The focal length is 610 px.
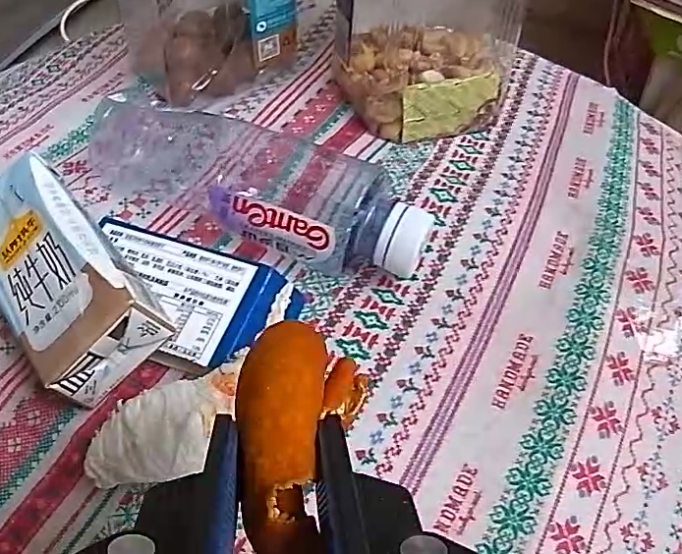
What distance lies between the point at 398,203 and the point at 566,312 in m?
0.10

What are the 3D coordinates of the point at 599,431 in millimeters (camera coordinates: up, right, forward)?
(-65, 113, 239)

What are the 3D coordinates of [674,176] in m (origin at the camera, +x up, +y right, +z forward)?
(0.069, 0.230, 0.367)

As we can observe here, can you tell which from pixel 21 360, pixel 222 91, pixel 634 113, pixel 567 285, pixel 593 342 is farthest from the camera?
pixel 634 113

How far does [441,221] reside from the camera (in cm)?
31.2

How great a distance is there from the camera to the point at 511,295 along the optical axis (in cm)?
28.7

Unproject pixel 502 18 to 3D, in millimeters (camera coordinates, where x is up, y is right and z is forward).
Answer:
(141, 91, 304)

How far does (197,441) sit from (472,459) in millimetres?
109

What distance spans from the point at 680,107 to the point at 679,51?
0.261 feet

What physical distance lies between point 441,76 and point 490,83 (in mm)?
35

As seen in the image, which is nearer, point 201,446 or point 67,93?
point 201,446

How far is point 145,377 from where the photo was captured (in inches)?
9.62

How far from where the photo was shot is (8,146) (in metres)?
0.34

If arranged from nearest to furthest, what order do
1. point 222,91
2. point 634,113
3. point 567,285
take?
1. point 567,285
2. point 222,91
3. point 634,113

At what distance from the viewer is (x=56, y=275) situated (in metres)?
0.22

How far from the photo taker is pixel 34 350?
20.7cm

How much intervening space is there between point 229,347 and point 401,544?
16.8 centimetres

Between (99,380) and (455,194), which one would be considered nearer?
(99,380)

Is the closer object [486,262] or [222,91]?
[486,262]

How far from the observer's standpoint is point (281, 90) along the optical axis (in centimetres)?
37.3

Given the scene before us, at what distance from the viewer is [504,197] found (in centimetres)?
32.6

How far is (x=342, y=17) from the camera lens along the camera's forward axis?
345mm

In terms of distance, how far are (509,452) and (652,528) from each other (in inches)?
2.89
